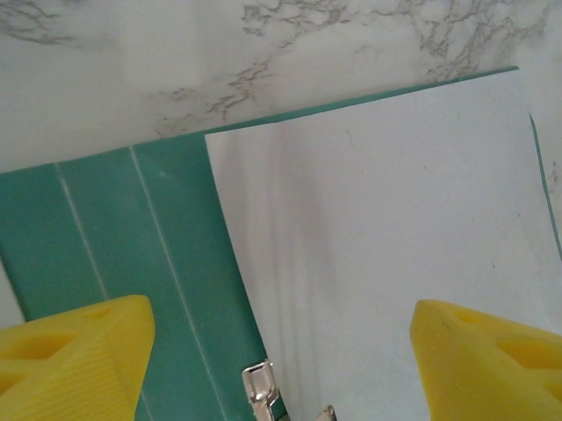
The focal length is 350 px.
To pass between the sheets located at (378, 237) and the folder located at (97, 237) without going around either, which side of the folder located at (97, 237) should the fingers skim past, right or left?
Answer:
right
I want to add a text label beside the sheets located at (378, 237) on its side facing the gripper. Should it go to the left or right of the sheets located at (378, 237)?
Answer:
left
Would nudging the folder located at (97, 237) a little to the left in the camera's view make the gap between the folder located at (97, 237) and the gripper smaller or larger?
Answer:
larger
